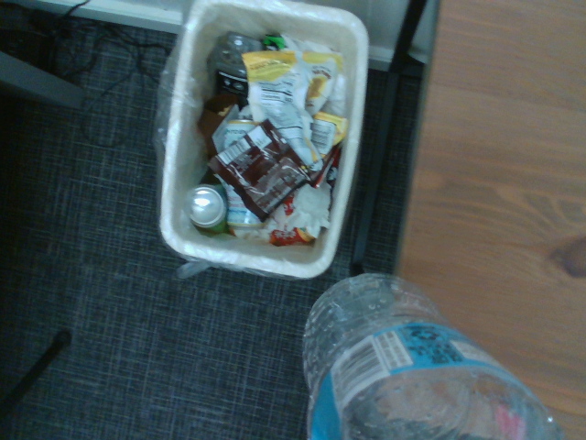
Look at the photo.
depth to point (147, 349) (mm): 1056
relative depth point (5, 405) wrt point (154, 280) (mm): -203
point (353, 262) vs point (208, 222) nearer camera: point (208, 222)
